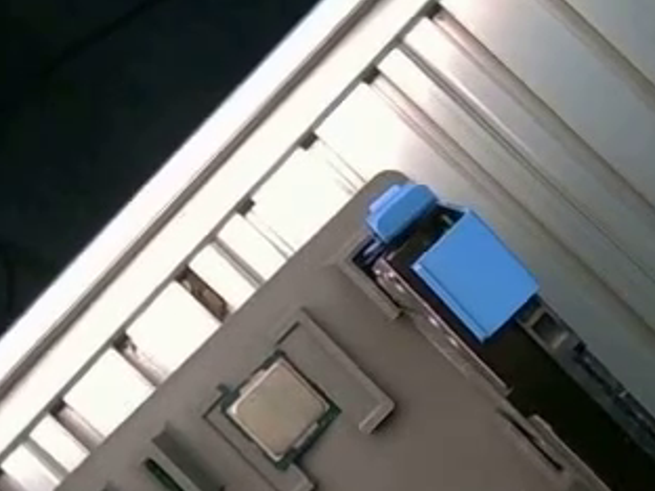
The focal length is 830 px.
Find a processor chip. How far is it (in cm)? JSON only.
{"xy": [278, 408], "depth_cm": 34.6}
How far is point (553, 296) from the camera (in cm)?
36.6
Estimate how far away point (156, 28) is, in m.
1.196
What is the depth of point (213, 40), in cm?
119.9
